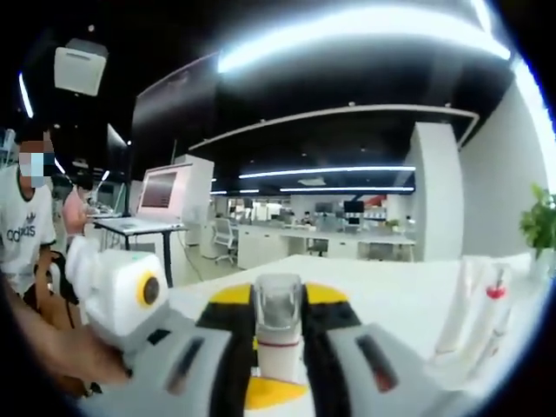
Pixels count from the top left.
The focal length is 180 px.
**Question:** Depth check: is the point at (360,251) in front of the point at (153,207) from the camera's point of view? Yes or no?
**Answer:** no

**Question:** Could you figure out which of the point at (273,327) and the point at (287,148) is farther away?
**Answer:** the point at (287,148)

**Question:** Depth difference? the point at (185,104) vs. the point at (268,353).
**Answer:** 45.1 cm

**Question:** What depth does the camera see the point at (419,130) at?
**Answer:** 199.8 cm

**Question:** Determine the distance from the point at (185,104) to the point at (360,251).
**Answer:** 250.5 cm

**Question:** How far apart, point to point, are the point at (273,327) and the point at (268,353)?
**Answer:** 2.2 cm

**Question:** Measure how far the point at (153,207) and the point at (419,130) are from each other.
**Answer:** 325.2 cm

